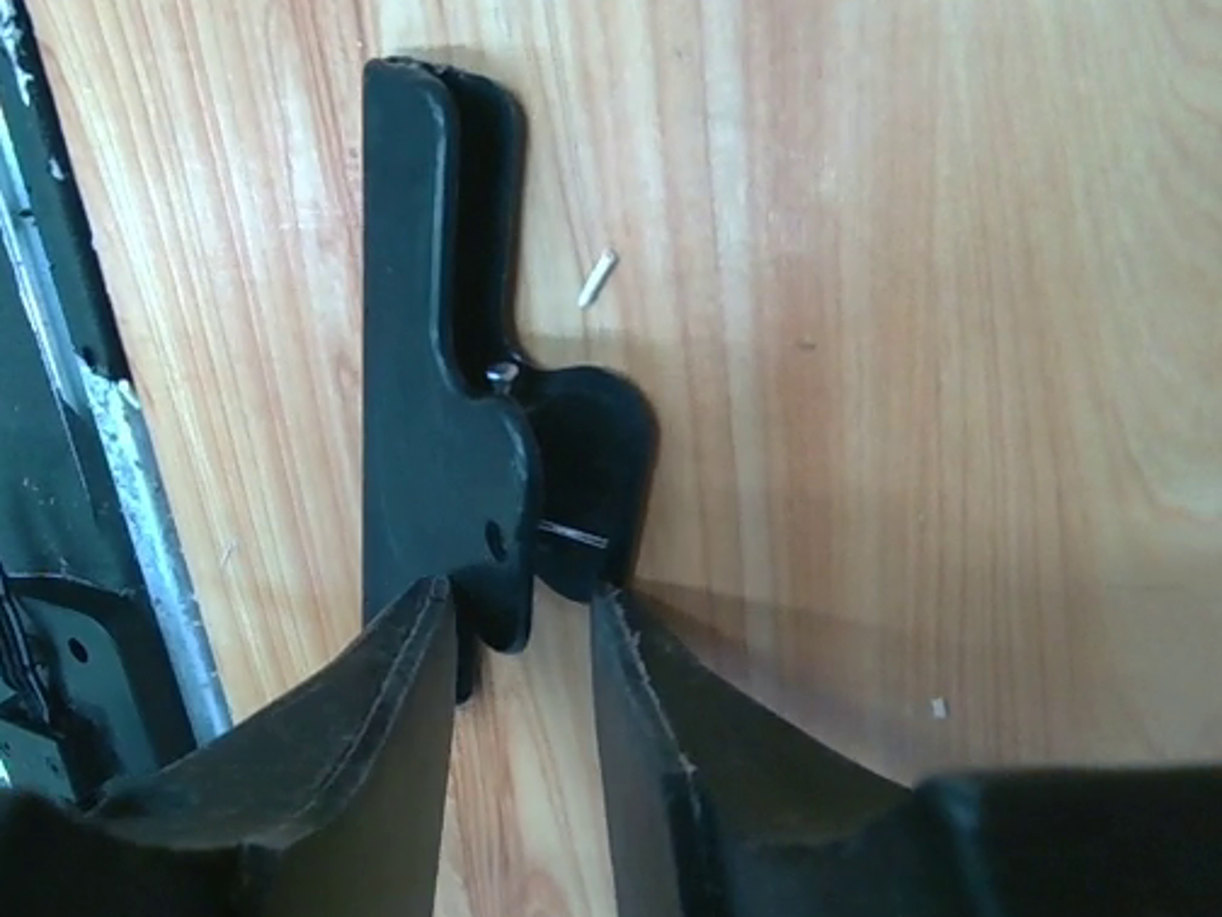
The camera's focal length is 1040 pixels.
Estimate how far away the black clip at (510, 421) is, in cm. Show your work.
Actual span ≈ 7.4 cm
Opposite edges: (510, 95), (510, 651)
Span in pixels = 651 - 95 = 556 px
Distance from the camera = focal length · actual span / span in pixels = 1040 · 7.4 / 556 = 13.8 cm
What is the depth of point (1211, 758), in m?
0.115
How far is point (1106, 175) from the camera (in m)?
0.097
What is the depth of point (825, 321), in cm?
11.8
